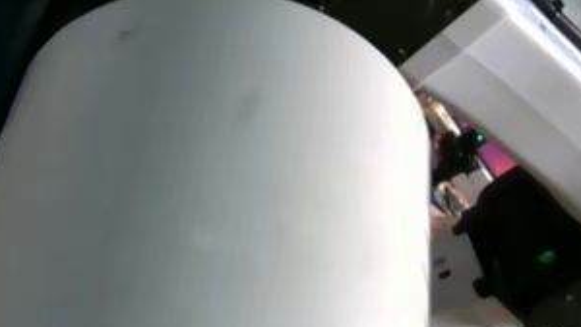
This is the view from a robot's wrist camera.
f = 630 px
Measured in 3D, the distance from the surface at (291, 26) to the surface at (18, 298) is 2 in.
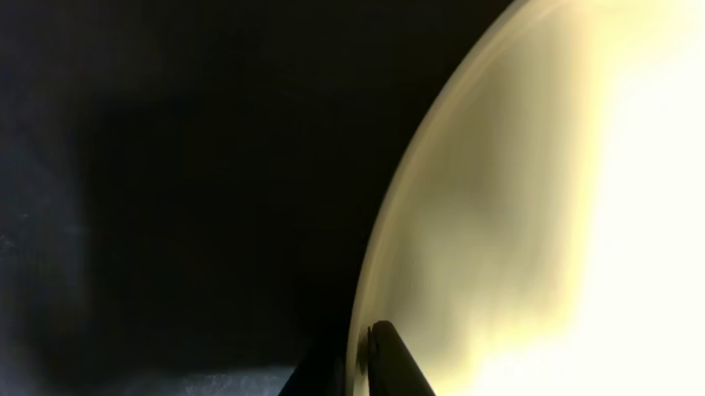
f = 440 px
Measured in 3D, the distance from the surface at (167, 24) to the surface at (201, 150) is 1 in.
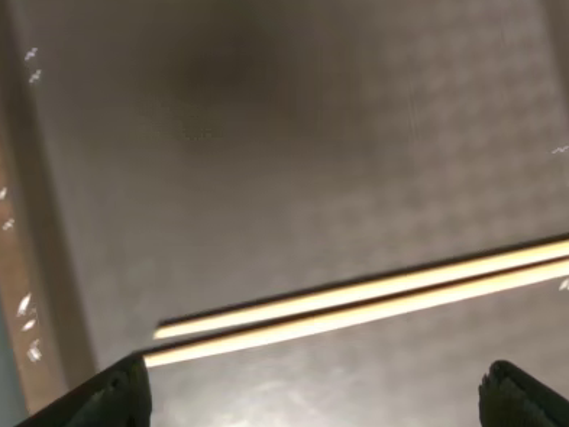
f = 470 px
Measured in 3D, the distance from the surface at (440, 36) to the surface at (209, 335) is 8 in.
